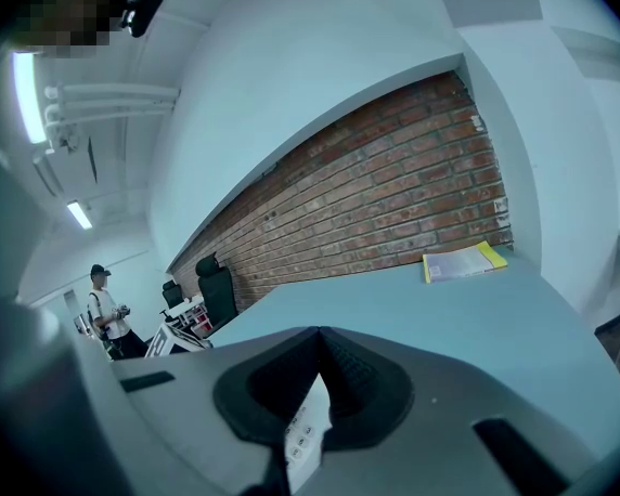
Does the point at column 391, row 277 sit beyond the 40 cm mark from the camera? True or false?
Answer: True.
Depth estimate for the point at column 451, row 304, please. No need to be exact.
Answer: Roughly 31 cm.
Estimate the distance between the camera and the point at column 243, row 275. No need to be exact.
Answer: Roughly 138 cm.
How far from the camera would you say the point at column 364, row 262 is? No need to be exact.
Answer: Roughly 73 cm.
